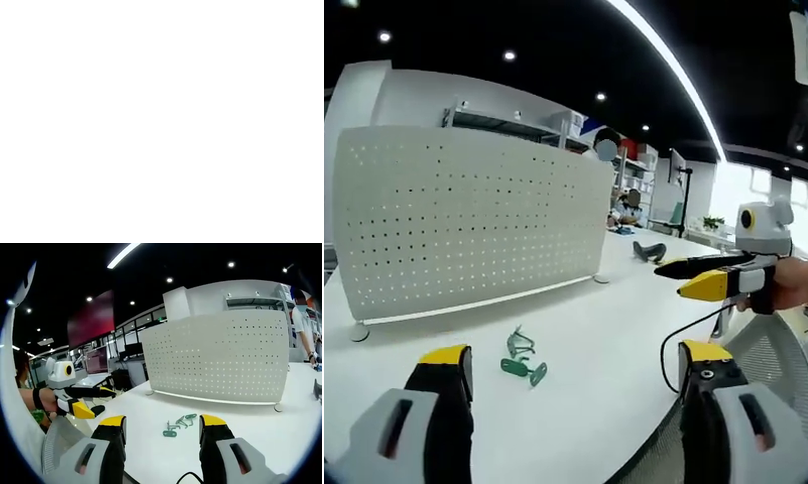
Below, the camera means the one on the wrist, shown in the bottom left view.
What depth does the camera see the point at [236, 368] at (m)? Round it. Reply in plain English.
Looking through the camera, the point at [236, 368] is about 0.3 metres away.

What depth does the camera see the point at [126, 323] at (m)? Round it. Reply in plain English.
Looking through the camera, the point at [126, 323] is about 4.8 metres away.

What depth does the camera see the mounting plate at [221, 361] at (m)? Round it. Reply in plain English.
Looking through the camera, the mounting plate at [221, 361] is about 0.4 metres away.

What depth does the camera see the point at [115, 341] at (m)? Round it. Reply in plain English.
Looking through the camera, the point at [115, 341] is about 5.2 metres away.

